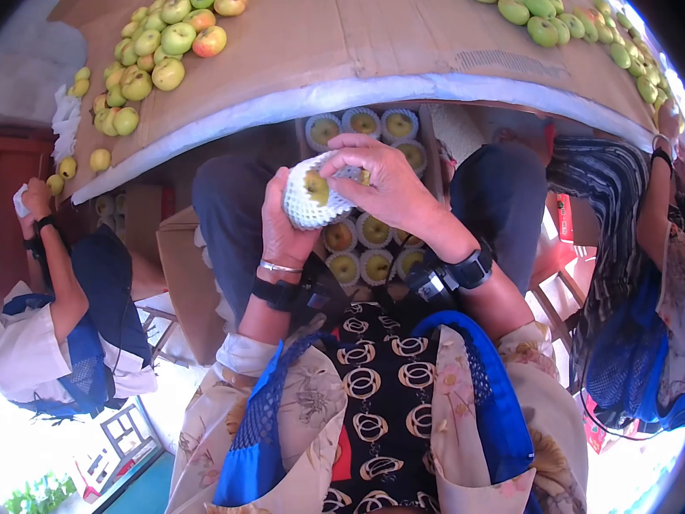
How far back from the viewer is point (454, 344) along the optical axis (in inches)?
9.17

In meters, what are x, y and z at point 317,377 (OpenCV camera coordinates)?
(-0.023, 0.116, 0.234)

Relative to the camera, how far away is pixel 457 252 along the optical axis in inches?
9.31

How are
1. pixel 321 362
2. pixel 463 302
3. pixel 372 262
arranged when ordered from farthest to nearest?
pixel 372 262, pixel 463 302, pixel 321 362

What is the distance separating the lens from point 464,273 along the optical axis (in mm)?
243

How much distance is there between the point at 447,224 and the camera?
0.234 meters

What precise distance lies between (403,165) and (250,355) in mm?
266

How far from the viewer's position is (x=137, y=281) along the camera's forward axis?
0.550 meters

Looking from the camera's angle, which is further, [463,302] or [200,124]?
[200,124]

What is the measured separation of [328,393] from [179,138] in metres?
0.443

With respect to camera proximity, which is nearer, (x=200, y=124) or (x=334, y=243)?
(x=200, y=124)

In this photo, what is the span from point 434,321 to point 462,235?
0.091 meters

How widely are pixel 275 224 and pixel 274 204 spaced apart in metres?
0.022

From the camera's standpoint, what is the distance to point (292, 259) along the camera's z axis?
0.976 ft

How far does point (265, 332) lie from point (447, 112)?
0.776 m

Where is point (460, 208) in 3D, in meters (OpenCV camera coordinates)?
(0.159, -0.066, 0.324)

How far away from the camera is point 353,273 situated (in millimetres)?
595

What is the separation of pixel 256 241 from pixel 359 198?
0.496 feet

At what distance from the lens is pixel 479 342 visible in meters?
0.196

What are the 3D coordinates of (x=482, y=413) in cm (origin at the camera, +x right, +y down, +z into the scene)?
(11.1, 11.8, 15.4)

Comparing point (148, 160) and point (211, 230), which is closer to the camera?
point (211, 230)

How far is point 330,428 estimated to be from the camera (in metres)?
0.177

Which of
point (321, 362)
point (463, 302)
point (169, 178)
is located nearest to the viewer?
point (321, 362)
